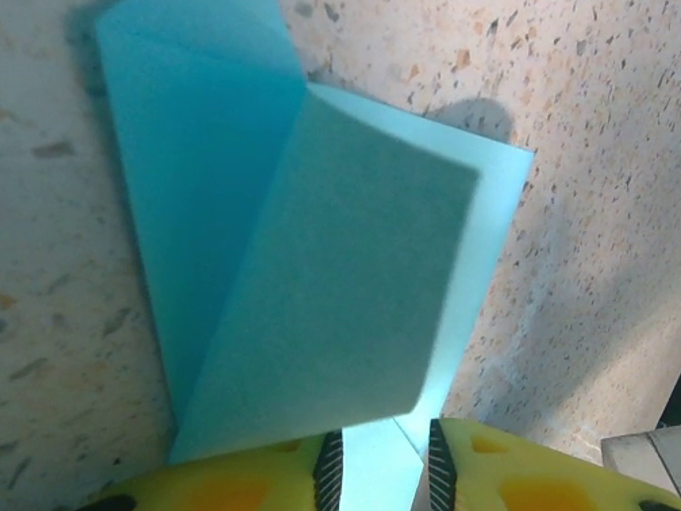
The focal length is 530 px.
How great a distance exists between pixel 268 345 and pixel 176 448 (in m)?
0.018

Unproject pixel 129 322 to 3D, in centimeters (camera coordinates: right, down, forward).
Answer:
(-2.4, 0.8, 6.1)

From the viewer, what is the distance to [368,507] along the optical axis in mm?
118

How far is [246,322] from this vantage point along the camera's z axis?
71 mm

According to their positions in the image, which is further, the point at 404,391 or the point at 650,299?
the point at 650,299

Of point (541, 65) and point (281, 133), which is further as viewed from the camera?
point (541, 65)

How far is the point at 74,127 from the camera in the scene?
0.162ft

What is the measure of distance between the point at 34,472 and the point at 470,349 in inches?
3.73

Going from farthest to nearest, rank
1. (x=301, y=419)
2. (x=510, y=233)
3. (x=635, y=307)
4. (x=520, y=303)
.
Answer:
(x=635, y=307) → (x=520, y=303) → (x=510, y=233) → (x=301, y=419)

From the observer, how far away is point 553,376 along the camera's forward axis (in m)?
0.188

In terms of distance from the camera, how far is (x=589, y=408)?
25.6 centimetres

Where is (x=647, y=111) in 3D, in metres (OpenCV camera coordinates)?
(0.095, -0.044, 0.154)

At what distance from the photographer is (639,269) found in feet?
0.728

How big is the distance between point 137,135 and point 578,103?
10.3 centimetres

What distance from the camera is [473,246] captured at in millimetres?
106

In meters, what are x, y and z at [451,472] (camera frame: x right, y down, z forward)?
(0.015, 0.030, 0.071)

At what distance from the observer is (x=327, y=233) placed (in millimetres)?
74

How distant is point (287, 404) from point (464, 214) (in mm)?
47

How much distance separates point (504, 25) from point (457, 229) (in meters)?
0.037

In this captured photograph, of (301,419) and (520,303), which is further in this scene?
(520,303)

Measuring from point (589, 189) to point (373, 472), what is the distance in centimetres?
9.6

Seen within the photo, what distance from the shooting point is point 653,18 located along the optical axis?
13.1 cm

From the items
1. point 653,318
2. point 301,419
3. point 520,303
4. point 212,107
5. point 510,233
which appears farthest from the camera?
point 653,318
